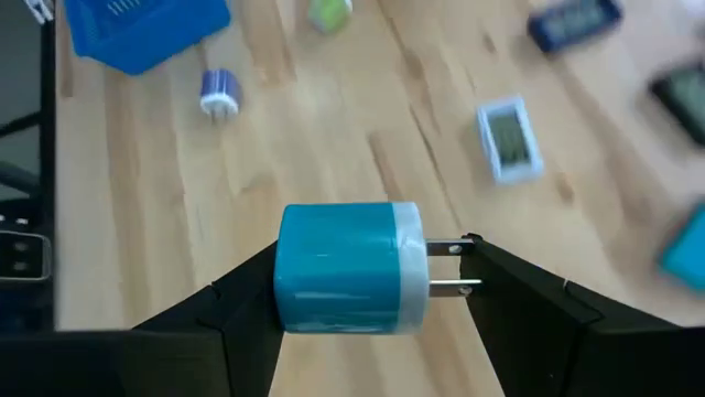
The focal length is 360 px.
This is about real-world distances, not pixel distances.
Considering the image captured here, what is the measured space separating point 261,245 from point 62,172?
9.66 inches

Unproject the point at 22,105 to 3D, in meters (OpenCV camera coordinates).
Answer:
(-0.379, -0.105, 0.411)

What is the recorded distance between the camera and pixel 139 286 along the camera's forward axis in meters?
0.32

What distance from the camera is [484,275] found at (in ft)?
0.29

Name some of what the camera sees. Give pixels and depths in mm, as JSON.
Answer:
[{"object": "teal charger block", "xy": [351, 266], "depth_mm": 79}]

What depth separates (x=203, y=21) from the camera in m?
0.36

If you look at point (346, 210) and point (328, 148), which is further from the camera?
point (328, 148)

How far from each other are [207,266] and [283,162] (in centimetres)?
11.1

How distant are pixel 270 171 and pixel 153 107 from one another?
0.16 meters

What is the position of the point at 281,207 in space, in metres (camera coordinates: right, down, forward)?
(-0.060, 0.010, 0.310)

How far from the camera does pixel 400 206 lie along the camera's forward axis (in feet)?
0.30

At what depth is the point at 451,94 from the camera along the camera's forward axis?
307 mm

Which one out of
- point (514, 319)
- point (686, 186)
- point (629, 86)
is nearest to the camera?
point (514, 319)

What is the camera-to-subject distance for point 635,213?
253 mm

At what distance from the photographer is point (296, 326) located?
0.08 meters

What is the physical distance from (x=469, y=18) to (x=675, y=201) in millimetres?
217

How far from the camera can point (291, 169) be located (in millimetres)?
319

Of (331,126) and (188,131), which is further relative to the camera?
(188,131)
